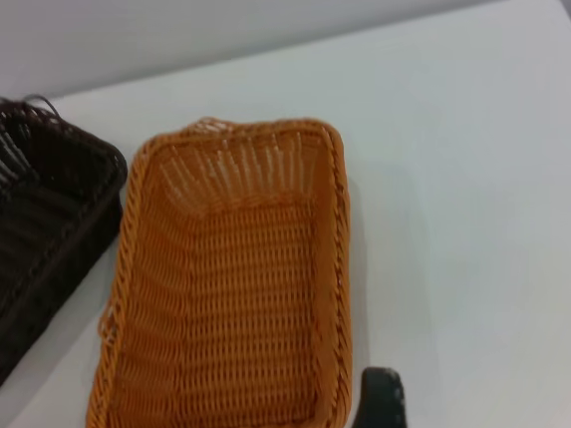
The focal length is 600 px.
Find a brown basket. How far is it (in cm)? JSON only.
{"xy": [230, 298], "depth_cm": 56.3}
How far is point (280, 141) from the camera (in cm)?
56.8
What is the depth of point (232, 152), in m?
0.58
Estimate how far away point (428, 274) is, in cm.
54.8
